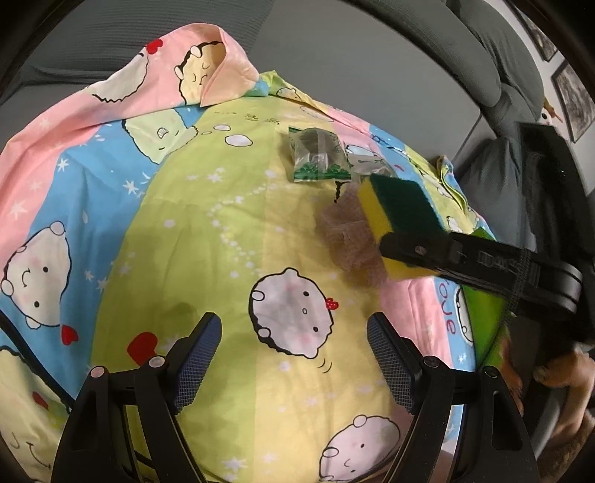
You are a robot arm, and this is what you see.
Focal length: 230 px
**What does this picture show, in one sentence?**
It shows a gripper's view of a sofa covered with a bright cartoon-print cloth, where a second black gripper is holding a sponge.

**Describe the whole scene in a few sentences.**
A colourful cartoon-print cloth is spread over a grey sofa, with a small clear packet and a pinkish cloth lying on it. The camera's own gripper jaws reach in from the bottom, while on the right another black gripper, with a person's hand near it, holds a yellow and green sponge. Framed pictures hang on the wall in the top right corner.

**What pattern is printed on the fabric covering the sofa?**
It has round white cartoon characters, hearts and small stars on pastel bands of colour.

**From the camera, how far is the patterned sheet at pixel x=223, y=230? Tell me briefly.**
Maybe 18.6 centimetres.

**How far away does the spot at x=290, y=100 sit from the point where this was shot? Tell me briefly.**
About 46.3 centimetres from the camera.

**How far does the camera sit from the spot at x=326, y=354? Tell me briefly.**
I'd estimate 16.5 centimetres.

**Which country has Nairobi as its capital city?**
Nairobi is the capital of Kenya.

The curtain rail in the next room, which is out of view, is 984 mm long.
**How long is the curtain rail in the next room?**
984 mm

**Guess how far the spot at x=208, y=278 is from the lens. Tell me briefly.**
Estimated at 16.0 centimetres.

